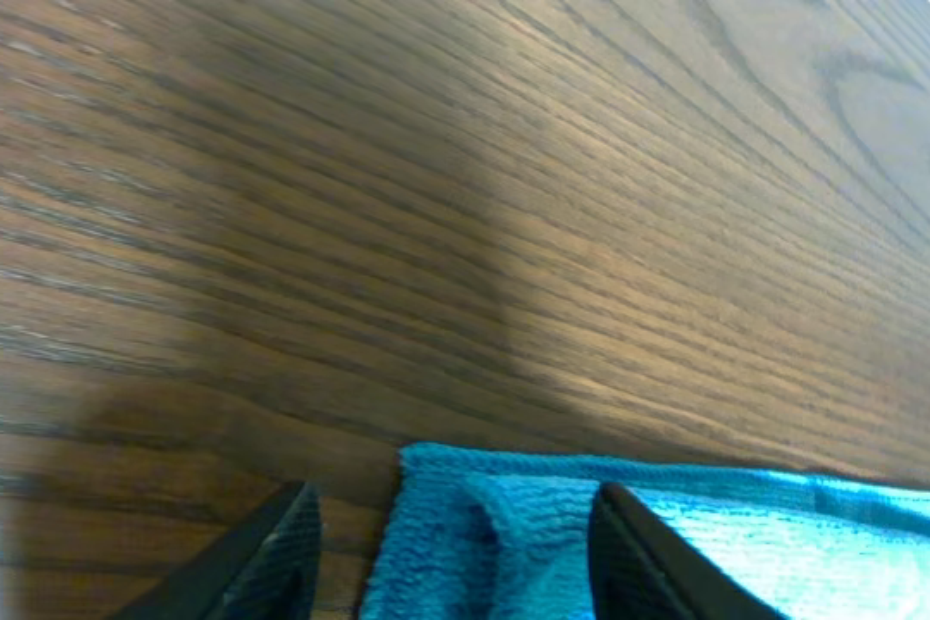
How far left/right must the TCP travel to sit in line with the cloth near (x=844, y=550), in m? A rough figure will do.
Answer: right by 0.11
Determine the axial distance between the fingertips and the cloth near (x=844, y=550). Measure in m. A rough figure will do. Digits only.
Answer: 0.04
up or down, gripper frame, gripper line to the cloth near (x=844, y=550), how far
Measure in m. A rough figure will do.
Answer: down by 0.06
